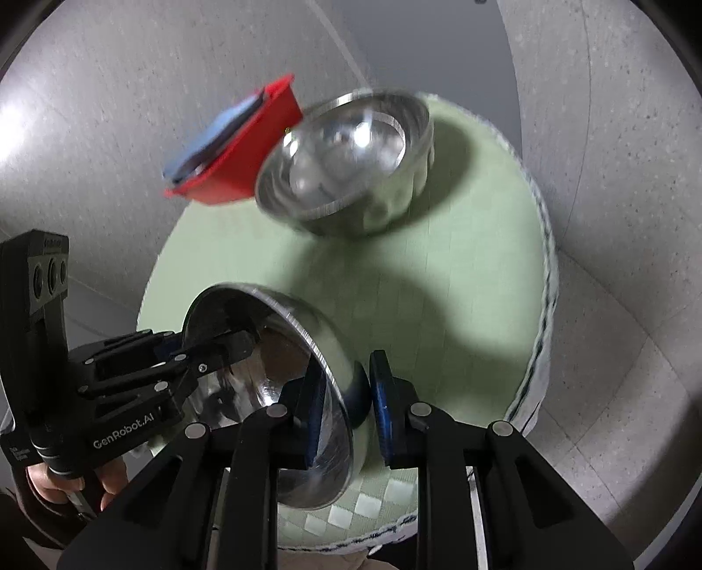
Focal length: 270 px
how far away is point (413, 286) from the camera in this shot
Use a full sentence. Point (413, 286) sits 0.182 m from the camera.
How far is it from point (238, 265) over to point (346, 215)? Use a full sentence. The segment joining point (238, 265) and point (346, 215) has a length of 0.167 m.
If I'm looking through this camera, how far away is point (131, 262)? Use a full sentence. In this image, the depth of point (131, 262) is roughly 1.022 m.
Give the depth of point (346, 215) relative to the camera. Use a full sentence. The estimated depth of point (346, 215) from the camera is 0.177 m.
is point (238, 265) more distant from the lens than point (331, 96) Nope
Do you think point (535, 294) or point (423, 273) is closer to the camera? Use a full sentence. Of point (535, 294) and point (423, 273), the shallower in depth is point (535, 294).
